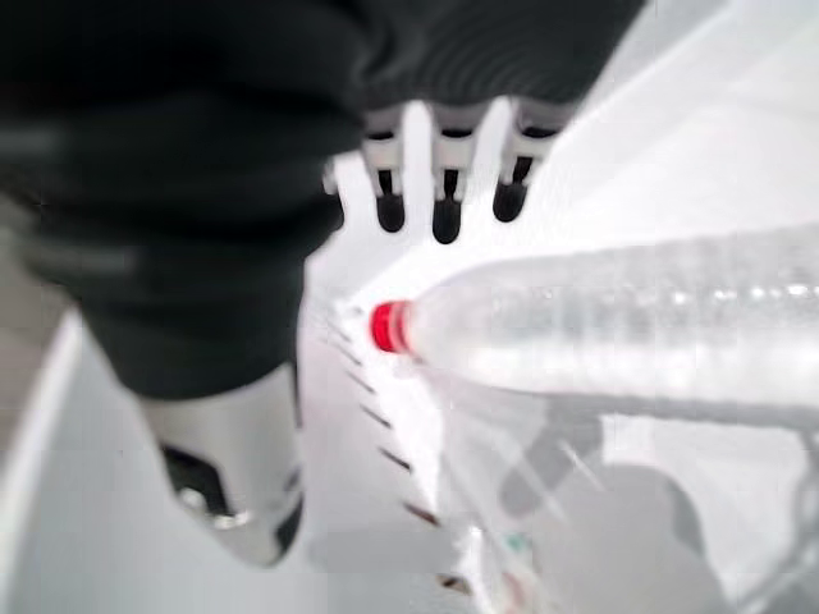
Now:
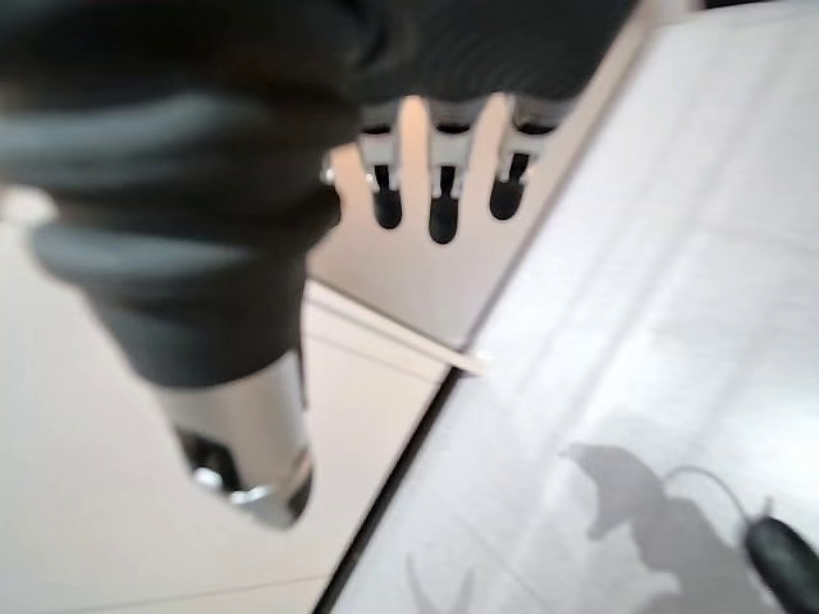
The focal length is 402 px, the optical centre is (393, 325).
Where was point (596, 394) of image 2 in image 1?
out of view
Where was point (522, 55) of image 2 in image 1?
on the gripper
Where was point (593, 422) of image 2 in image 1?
out of view
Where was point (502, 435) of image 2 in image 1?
out of view
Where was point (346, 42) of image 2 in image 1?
on the gripper
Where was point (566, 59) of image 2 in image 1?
on the gripper
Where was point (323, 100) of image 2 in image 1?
on the gripper
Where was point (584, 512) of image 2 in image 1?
out of view
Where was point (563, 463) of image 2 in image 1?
out of view
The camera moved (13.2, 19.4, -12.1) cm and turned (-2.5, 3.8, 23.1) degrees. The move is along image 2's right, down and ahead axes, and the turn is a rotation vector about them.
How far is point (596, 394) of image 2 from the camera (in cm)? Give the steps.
In image 1: out of view, so can't triangulate
Depth by eye ≈ 61.9 cm
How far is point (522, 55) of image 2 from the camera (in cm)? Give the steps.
In image 1: it moves with the camera, so can't triangulate
Depth by eye ≈ 6.6 cm
